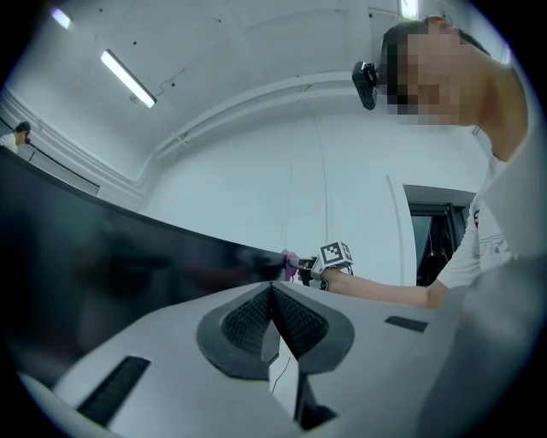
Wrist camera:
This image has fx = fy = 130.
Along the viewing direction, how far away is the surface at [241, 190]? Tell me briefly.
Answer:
The surface at [241, 190] is at a depth of 50.5 in.
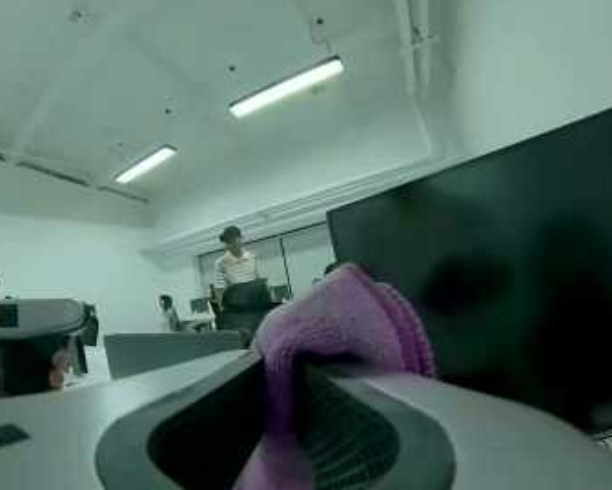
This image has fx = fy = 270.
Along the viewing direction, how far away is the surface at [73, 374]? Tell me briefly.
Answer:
The surface at [73, 374] is at a depth of 47.6 in.
